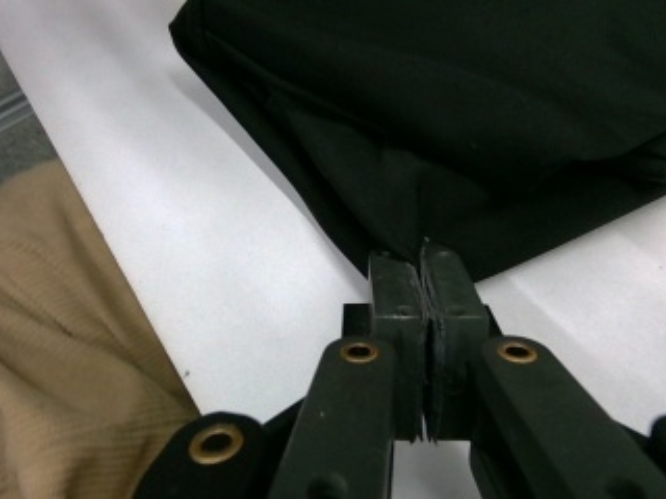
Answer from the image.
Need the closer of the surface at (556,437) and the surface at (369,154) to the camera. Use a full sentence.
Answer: The nearer to the camera, of the surface at (556,437) and the surface at (369,154), is the surface at (556,437).
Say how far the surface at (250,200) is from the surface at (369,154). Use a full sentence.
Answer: The distance from the surface at (250,200) to the surface at (369,154) is 0.04 m.
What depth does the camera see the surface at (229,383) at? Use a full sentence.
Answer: From the viewpoint of this photo, the surface at (229,383) is 0.11 m away.
